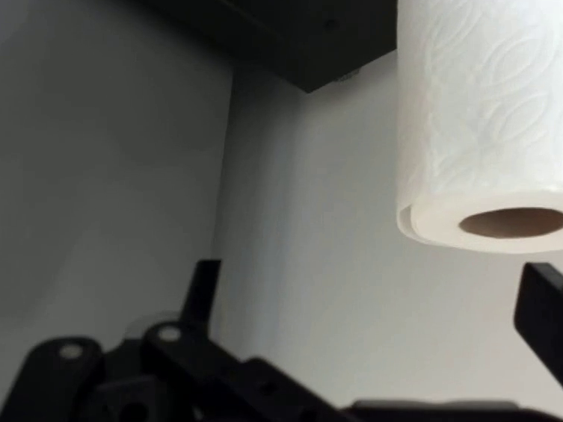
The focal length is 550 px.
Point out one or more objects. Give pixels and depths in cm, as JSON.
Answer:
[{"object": "paper towel roll", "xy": [517, 94], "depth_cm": 22.2}]

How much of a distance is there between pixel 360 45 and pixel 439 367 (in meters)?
0.333

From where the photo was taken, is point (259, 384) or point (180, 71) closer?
point (259, 384)

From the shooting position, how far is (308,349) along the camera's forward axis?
0.642 m

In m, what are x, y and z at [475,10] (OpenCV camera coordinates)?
(0.085, -0.088, 0.244)

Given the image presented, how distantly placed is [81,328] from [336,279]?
283 mm

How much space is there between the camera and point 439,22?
0.836 feet

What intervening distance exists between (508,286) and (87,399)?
18.53 inches

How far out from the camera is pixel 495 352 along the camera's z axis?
0.497 meters

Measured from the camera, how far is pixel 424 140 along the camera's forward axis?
0.237m

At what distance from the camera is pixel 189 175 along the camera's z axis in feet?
2.020

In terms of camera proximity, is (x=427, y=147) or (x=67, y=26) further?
(x=67, y=26)

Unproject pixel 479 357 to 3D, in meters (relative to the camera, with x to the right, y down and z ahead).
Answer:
(0.182, 0.135, 0.506)

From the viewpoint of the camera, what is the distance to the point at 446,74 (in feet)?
0.790

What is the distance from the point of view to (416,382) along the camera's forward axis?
0.544 meters

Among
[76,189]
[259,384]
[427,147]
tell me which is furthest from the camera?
[76,189]

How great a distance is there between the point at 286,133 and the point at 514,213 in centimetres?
51.3

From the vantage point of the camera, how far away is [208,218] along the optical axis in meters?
0.626
